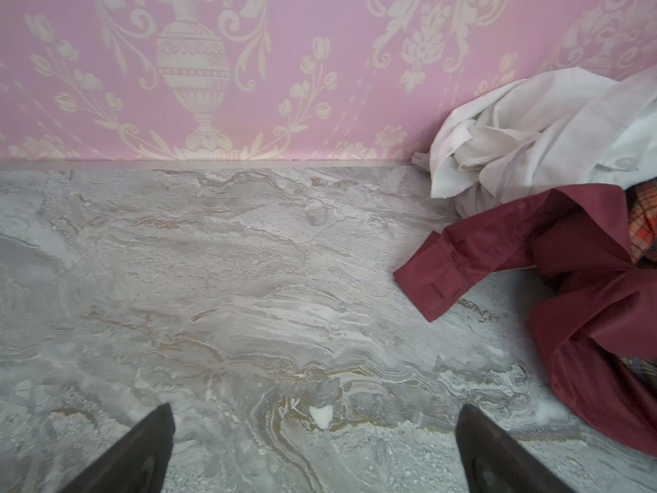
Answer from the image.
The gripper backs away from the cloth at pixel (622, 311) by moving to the left.
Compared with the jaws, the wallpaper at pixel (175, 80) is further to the left in the image.
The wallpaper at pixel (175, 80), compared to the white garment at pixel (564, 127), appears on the left side in the image.
